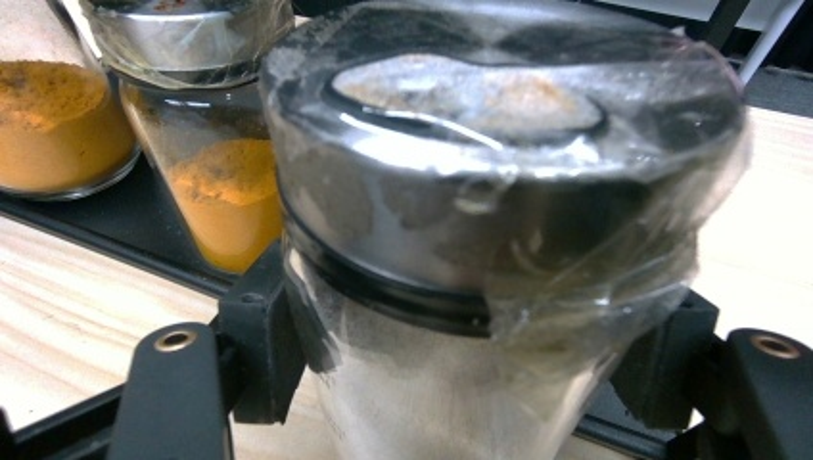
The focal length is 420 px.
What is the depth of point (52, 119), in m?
0.179
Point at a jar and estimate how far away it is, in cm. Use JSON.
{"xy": [69, 152], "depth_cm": 18.7}
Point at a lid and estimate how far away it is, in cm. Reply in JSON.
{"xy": [181, 43], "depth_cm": 10.9}
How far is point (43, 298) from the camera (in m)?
0.181
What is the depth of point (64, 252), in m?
0.199
